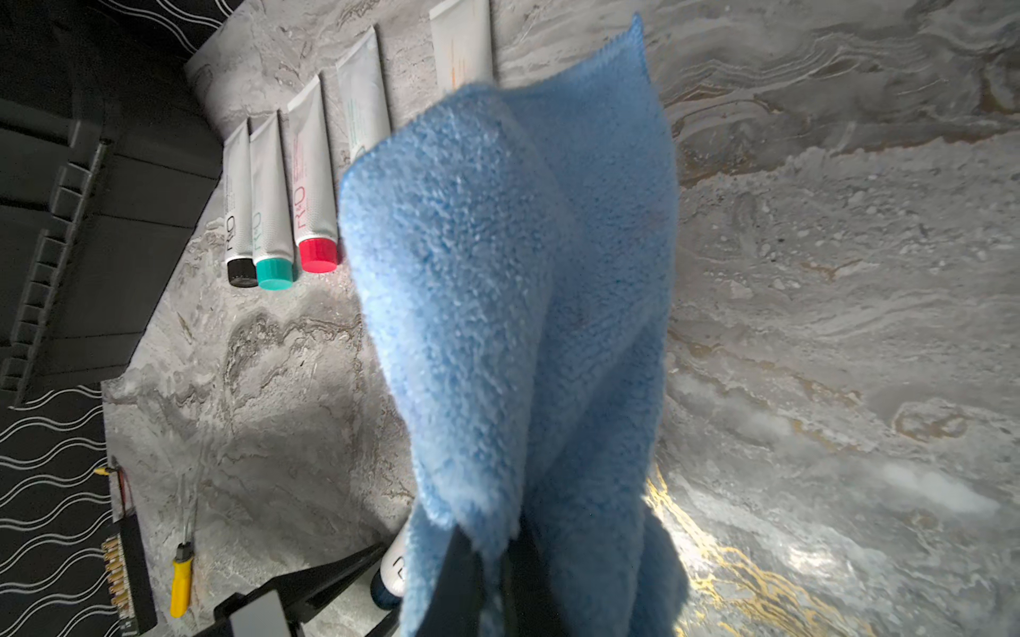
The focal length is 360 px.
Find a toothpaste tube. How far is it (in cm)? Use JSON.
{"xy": [313, 197], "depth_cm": 29.7}
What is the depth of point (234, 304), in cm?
39.3
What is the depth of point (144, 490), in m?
0.513
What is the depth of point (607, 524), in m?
0.084
